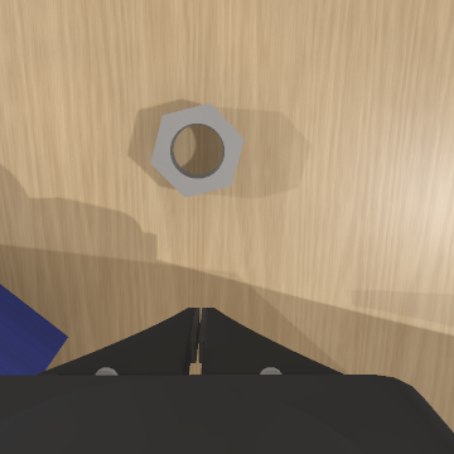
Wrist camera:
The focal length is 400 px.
vertical aim offset for point 241,238, gripper frame	0.8 inches up
fingertip distance (the nut @ 165,157)	2.4 inches
wrist-cam end effector alignment to point 119,124	1.4 inches left, 2.7 inches up
point 241,238 forward distance from tips along the gripper's pointing direction	1.6 inches
